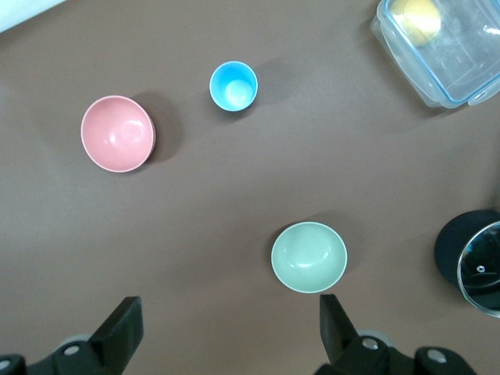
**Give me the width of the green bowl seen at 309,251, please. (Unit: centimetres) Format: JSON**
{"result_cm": 13.7}

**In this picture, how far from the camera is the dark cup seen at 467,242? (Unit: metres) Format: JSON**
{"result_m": 0.481}

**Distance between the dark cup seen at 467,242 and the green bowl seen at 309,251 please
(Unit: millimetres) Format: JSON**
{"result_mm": 260}

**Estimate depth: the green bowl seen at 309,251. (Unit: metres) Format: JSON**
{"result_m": 0.588}

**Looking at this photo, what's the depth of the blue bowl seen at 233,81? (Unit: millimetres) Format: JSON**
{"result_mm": 549}

